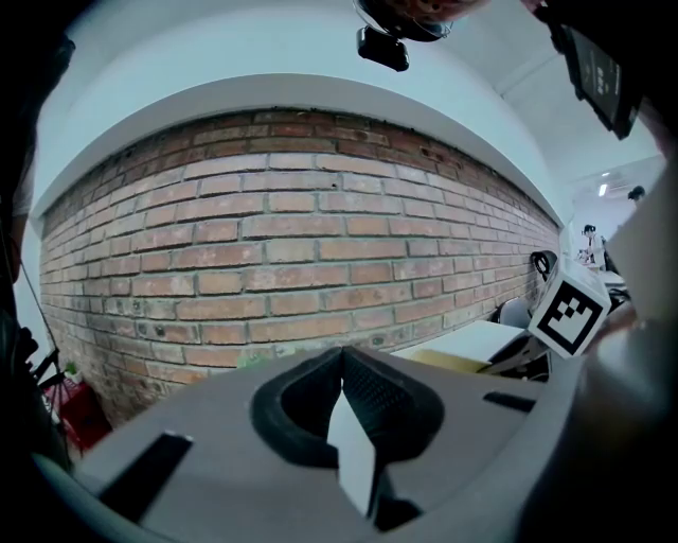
Between the spot at pixel (303,384) and the spot at pixel (310,239), the one that lies farther from the camera is the spot at pixel (310,239).
The spot at pixel (396,232) lies at roughly 39.9 cm from the camera.
Looking through the camera, the spot at pixel (225,281) is about 30.2 cm away.
